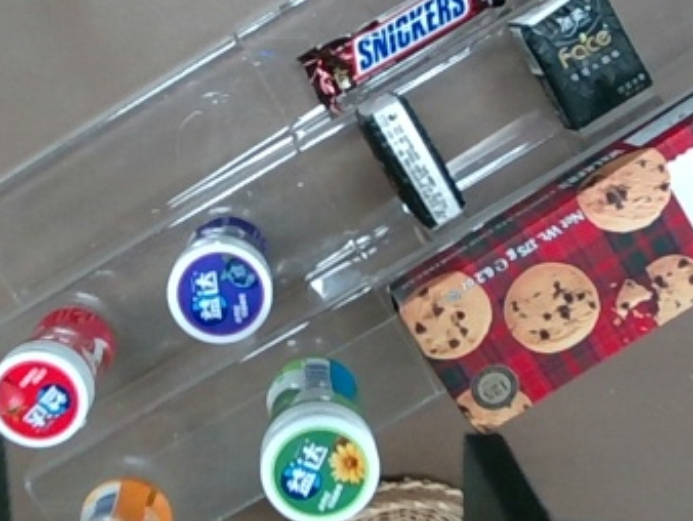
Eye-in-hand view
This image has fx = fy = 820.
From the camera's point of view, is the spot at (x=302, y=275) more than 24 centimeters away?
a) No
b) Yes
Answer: b
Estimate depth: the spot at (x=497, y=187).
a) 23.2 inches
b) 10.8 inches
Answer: a
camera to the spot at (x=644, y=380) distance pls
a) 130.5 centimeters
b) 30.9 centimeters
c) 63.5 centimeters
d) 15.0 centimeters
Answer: c
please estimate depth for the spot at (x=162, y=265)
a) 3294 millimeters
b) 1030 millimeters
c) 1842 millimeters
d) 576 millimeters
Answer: d
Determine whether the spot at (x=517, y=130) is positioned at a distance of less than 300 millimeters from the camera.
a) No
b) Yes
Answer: a
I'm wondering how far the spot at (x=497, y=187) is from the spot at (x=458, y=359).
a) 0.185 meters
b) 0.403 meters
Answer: a
